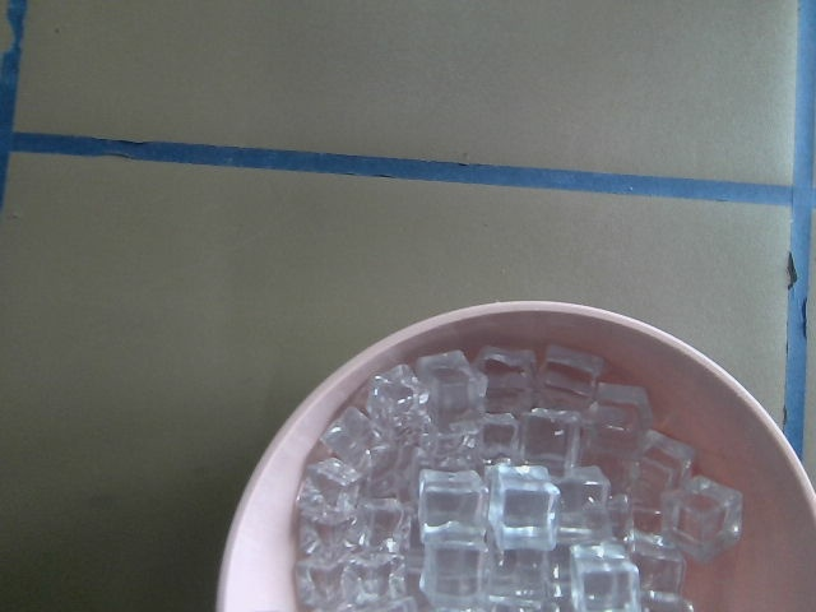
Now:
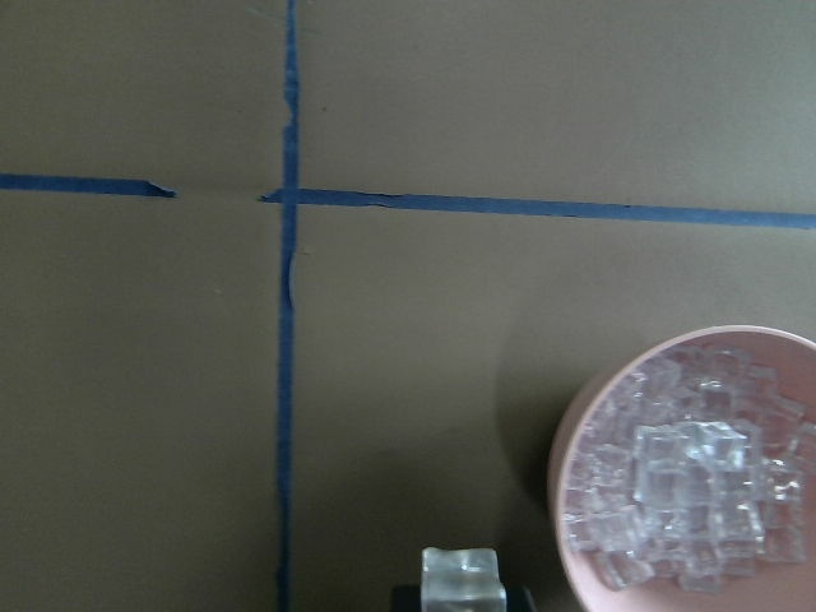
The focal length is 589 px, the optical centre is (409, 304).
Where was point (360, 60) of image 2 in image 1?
out of view
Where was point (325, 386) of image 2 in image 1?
[27, 399]
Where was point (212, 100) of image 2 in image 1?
out of view
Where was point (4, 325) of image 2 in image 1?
out of view
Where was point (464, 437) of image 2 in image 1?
[218, 483]
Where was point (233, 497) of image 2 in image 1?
out of view
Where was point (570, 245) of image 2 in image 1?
[379, 216]
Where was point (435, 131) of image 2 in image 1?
[198, 62]
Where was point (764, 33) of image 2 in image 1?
out of view
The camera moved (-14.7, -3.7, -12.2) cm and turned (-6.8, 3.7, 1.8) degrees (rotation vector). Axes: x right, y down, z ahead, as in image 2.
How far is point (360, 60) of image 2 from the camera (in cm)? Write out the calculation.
Same point in image 1: out of view, so can't triangulate
Depth: about 39.0 cm
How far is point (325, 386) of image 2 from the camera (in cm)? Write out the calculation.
Same point in image 1: (27, 399)
Lens distortion: small
With the camera's turn undone = (27, 399) rotated by (6.8, -3.7, -1.8) degrees = (-22, 344)
Shift in x = -22 - 325 = -347 px
Pixels from centre = -22 - 409 = -431 px
Depth = (focal length * move right - pixels from centre * move ahead) / shift = (589 * (-14.7) - (-431) * (-12.2)) / (-347) = (-8658.3 - 5258.2) / (-347) = -13916.5 / (-347) = 40.1 cm
